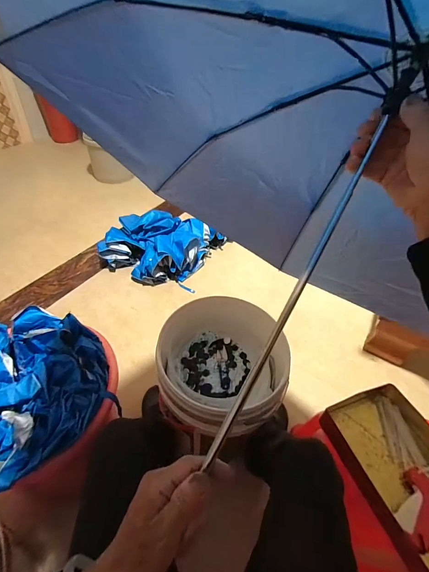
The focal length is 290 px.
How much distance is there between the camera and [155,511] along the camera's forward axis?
0.920 ft

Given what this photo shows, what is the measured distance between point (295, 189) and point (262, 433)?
0.702 meters

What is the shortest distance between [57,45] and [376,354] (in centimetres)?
127.3

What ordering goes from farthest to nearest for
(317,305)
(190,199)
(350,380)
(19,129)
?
(19,129), (317,305), (350,380), (190,199)

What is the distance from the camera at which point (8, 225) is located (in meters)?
1.615

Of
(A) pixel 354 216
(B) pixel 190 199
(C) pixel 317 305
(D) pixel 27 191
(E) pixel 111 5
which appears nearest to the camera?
(E) pixel 111 5

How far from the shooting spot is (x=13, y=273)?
5.478 feet

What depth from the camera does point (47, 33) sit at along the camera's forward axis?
0.343 m

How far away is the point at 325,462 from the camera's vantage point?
1.662 ft

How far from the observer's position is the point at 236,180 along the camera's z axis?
61.0 cm

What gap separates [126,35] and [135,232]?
3.734 feet

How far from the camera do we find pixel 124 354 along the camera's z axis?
3.655 ft

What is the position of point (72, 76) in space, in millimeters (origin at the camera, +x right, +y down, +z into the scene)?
(-208, -309, 395)

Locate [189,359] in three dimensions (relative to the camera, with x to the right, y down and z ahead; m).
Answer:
(-0.067, 0.183, 0.778)

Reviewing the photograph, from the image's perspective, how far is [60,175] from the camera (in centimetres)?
188.5

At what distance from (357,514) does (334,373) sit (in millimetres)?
482

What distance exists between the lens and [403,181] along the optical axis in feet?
0.901

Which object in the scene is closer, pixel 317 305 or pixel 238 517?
pixel 238 517

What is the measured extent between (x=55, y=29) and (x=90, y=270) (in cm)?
113.5

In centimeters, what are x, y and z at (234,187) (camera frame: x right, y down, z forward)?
(4.4, -22.0, 62.8)

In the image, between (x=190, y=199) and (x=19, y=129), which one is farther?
(x=19, y=129)

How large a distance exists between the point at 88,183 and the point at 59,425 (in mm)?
1688

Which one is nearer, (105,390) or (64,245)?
(105,390)
